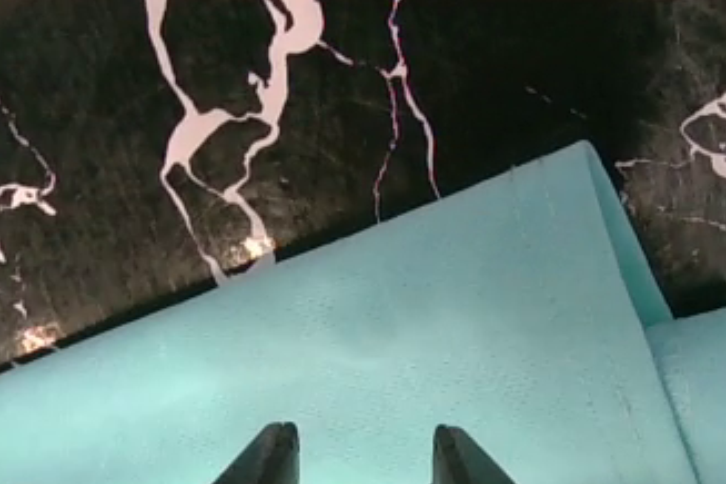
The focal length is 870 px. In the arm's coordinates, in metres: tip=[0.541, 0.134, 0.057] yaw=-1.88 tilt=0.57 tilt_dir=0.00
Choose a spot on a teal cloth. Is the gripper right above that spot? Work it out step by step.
Teal cloth: at (498, 311)
Where the gripper would land: (393, 374)
Error right in the image: about 0.022 m
Error up in the image: about 0.014 m
Image right, in the arm's axes = (cos(yaw), sin(yaw)) = (cos(-1.88), sin(-1.88)) = (-0.304, -0.953)
Image up, in the arm's axes = (-sin(yaw), cos(yaw)) = (0.953, -0.304)
Move = error right * image right + error up * image up = 0.022 * (-0.304, -0.953) + 0.014 * (0.953, -0.304) = (0.007, -0.025) m
Goal = tip + move = (0.541, 0.134) + (0.007, -0.025) = (0.548, 0.109) m
Length of the move = sqrt(0.007^2 + (-0.025)^2) = 0.026 m
Lined up (within 0.02 m)? 0.026 >= 0.02, so no
